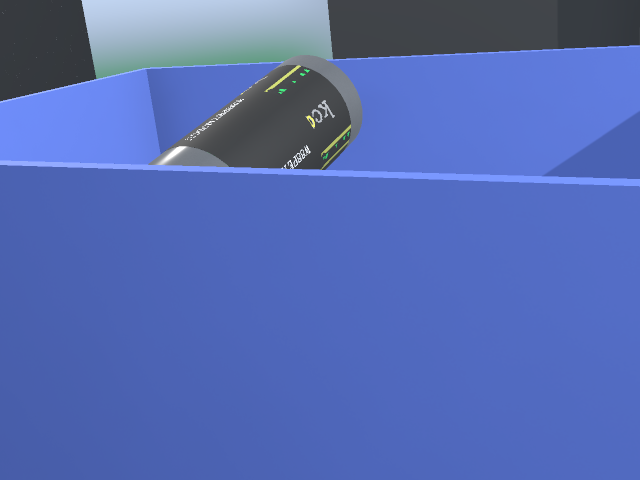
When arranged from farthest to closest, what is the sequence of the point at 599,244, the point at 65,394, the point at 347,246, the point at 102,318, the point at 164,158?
the point at 164,158, the point at 65,394, the point at 102,318, the point at 347,246, the point at 599,244

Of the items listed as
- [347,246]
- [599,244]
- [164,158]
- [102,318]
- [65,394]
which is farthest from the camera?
[164,158]

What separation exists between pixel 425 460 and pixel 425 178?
0.084 meters

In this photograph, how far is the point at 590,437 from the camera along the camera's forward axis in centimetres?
20.1

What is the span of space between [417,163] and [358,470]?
0.268 meters

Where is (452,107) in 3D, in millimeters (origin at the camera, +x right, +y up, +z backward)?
(76, 76, -456)

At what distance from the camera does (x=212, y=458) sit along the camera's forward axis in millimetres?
271

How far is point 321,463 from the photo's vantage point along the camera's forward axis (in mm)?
248

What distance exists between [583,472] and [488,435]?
1.01 inches

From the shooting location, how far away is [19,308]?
29.5 centimetres

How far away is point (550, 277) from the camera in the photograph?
19.2 centimetres

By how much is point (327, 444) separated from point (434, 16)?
0.479 metres

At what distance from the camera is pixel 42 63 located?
217.4 centimetres

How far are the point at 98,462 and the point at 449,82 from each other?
280 millimetres

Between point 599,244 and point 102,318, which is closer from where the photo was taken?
point 599,244

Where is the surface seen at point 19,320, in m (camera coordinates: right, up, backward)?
(-0.113, -0.030, -0.297)

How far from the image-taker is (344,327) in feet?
0.743

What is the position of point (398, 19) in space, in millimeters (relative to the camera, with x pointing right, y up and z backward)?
(66, 185, -665)

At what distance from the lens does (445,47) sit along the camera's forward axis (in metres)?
0.648

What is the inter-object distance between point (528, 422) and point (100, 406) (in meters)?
0.160

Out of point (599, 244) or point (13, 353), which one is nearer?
point (599, 244)

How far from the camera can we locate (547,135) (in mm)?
435

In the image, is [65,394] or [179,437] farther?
[65,394]
